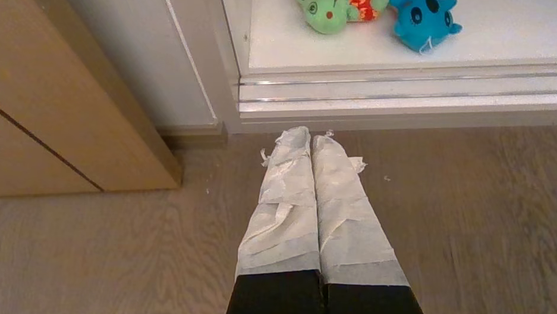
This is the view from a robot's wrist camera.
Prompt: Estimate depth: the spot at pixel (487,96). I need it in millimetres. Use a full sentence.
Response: Relative to the camera, the spot at pixel (487,96) sits at a depth of 778 millimeters.

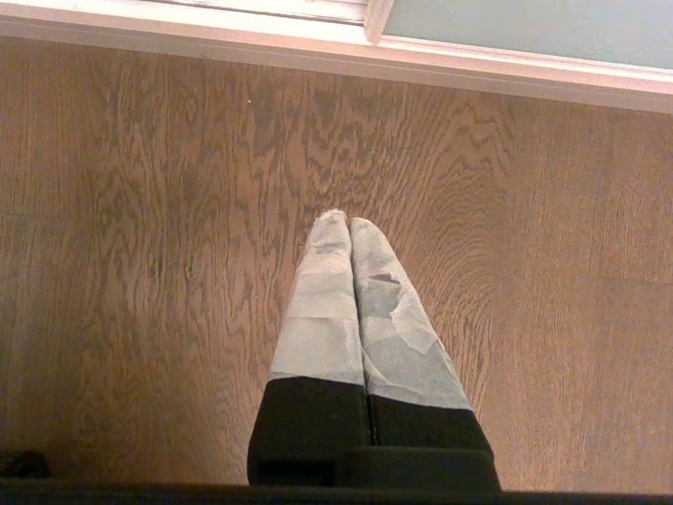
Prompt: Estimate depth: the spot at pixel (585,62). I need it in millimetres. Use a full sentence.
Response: Relative to the camera, the spot at pixel (585,62) sits at a depth of 526 millimeters.

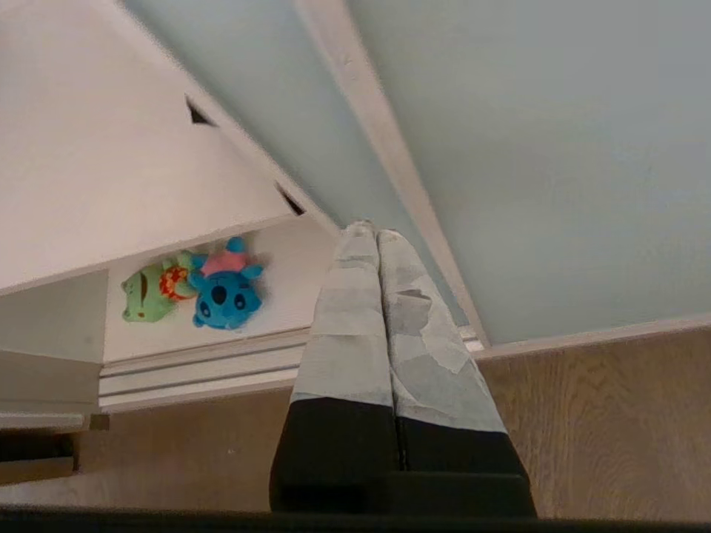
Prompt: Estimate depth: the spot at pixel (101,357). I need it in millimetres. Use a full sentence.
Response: Relative to the camera, the spot at pixel (101,357) sits at a depth of 1066 millimeters.

